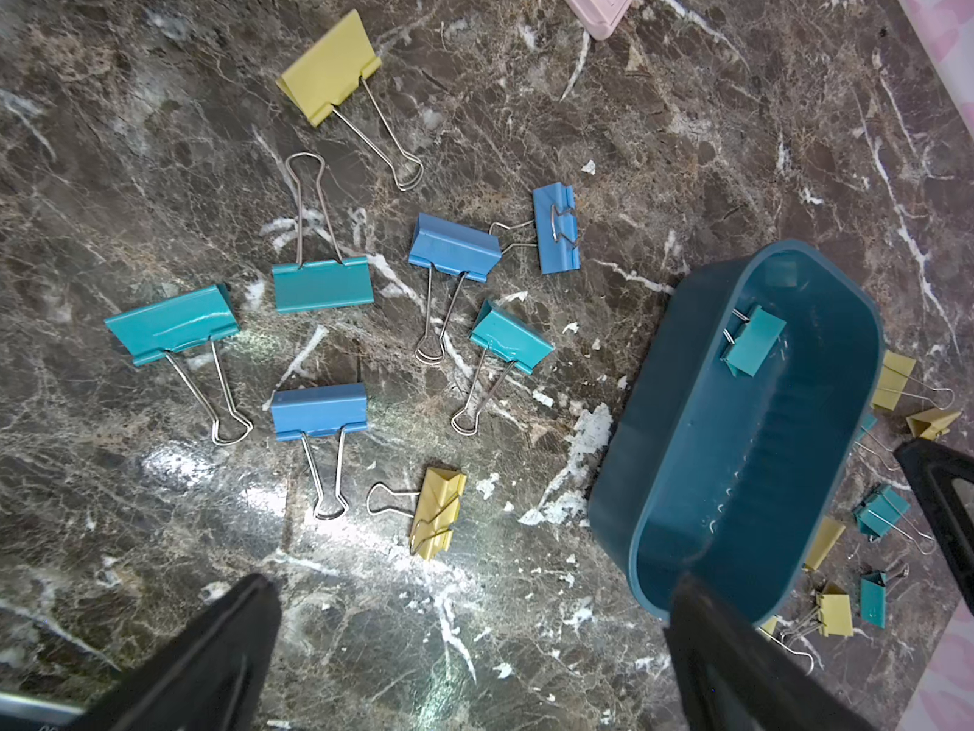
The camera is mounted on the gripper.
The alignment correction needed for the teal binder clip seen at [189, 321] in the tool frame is 5.5 inches to the left and 0.5 inches up.
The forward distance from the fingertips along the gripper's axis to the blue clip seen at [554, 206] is 8.1 inches.
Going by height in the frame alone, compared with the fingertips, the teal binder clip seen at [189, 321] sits higher.
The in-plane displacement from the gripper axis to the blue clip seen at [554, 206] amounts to 2.1 inches to the right and 2.2 inches up.
